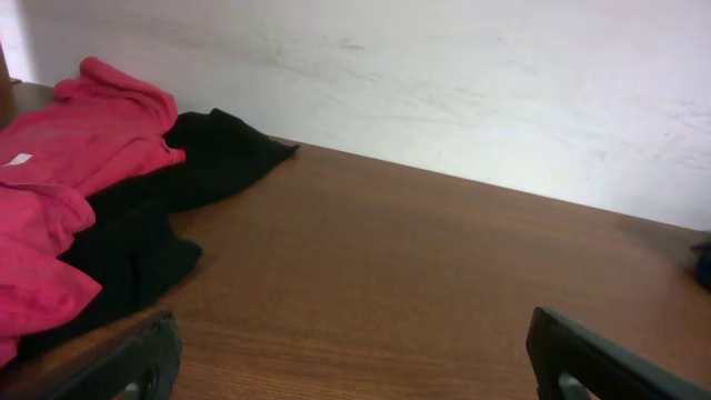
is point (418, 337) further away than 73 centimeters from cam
Nope.
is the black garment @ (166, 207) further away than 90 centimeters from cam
Nope.
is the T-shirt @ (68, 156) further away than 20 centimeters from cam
Yep.
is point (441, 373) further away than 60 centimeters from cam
Nope.
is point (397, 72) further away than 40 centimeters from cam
Yep.
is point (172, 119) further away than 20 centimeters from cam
Yep.
